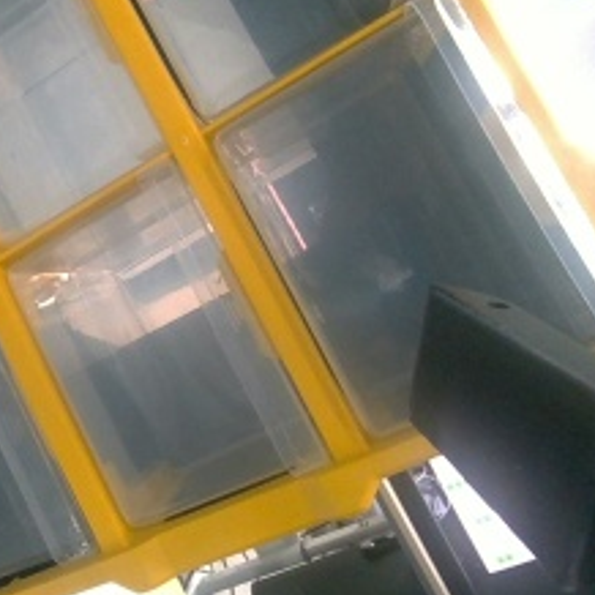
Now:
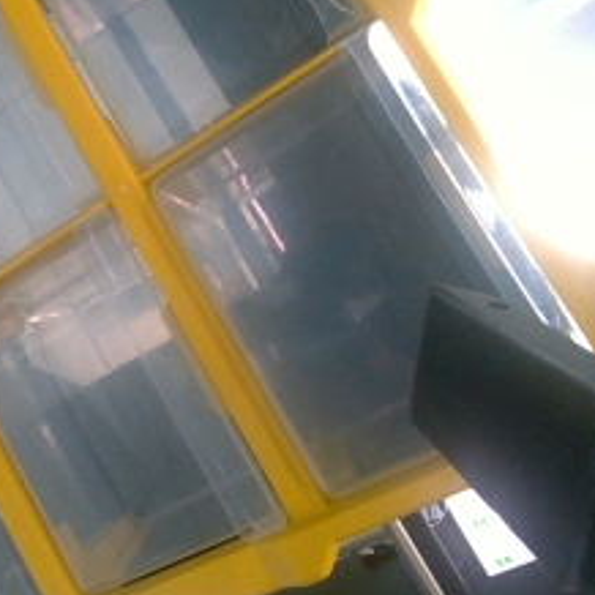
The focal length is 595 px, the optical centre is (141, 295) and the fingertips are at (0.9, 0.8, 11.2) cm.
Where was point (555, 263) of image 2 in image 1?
out of view
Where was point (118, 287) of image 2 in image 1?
[181, 235]
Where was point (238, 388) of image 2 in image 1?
[293, 340]
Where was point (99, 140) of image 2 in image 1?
[164, 93]
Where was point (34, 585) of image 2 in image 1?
[82, 518]
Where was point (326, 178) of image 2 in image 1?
[386, 136]
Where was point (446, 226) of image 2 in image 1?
[507, 189]
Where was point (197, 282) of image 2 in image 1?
[256, 234]
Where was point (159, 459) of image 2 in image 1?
[211, 406]
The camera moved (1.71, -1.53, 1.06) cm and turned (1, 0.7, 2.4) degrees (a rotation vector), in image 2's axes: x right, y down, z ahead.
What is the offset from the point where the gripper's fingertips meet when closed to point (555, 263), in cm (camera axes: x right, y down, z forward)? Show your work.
In image 1: out of view, so can't triangulate
Depth ≈ 15.4 cm
Right of the camera = (x - centre x) * depth / focal length = (555 - 141) * 15.4 / 595 = 10.7 cm
Down from the camera = (y - centre y) * depth / focal length = (263 - 295) * 15.4 / 595 = -0.8 cm
From the fingertips = (right, down, depth) - fingertips = (10.7, -0.8, 15.4) - (0.9, 0.8, 11.2) = (9.8, -1.6, 4.2) cm
Between the fingers? no
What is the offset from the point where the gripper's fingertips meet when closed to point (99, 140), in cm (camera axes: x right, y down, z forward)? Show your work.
In image 1: (164, 93)
Lens distortion: small
Without the rotation = (164, 93) rotated by (-1, -0.7, -2.4) degrees = (148, 104)
Shift in x = 148 - 99 = 49 px
Pixels from centre = 148 - 141 = 7 px
Depth = (focal length * move right - pixels from centre * move ahead) / shift = (595 * 1.71 - 7 * 1.06) / 49 = (1017.45 - 7.42) / 49 = 1010.03 / 49 = 20.6 cm
Right of the camera = (x - centre x) * depth / focal length = (99 - 141) * 20.6 / 595 = -1.5 cm
Down from the camera = (y - centre y) * depth / focal length = (140 - 295) * 20.6 / 595 = -5.4 cm
From the fingertips = (right, down, depth) - fingertips = (-1.5, -5.4, 20.6) - (0.9, 0.8, 11.2) = (-2.4, -6.2, 9.4) cm
Between the fingers? no
